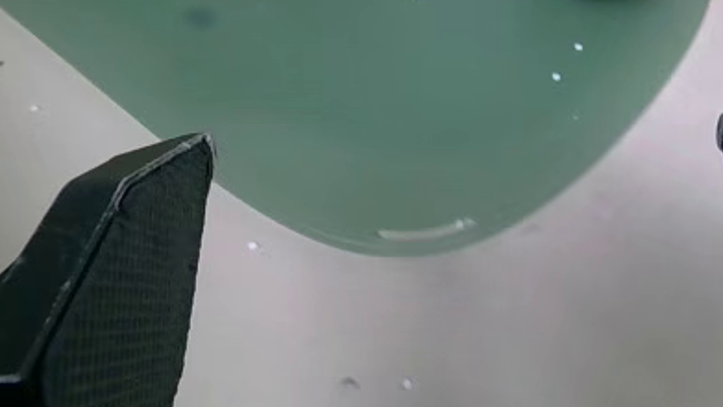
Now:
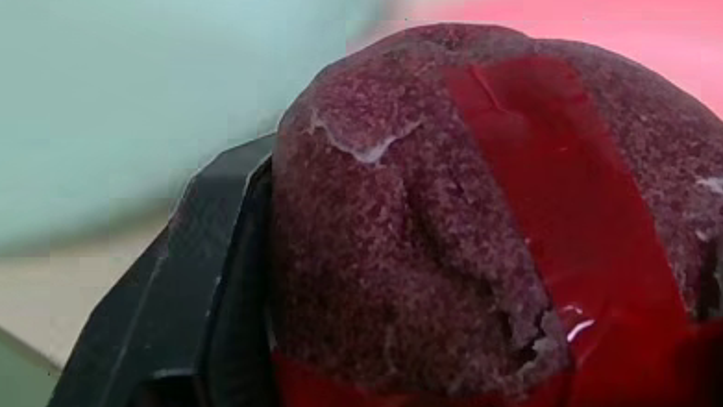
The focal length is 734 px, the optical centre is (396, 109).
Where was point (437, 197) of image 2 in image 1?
moved
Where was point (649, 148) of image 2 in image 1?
moved
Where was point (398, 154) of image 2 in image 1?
moved
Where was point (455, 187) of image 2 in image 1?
moved
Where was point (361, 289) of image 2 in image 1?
moved
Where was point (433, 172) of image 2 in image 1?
moved
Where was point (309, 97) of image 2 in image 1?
moved
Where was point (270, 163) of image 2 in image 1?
on the gripper
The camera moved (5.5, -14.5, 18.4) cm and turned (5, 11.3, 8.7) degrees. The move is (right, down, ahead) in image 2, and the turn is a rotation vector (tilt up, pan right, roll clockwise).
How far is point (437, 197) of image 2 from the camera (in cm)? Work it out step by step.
Match in image 1: it moved, so can't triangulate
Depth by eye ~ 6.3 cm
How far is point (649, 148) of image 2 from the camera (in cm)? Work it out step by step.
Match in image 1: it moved, so can't triangulate
Depth by eye ~ 6.7 cm
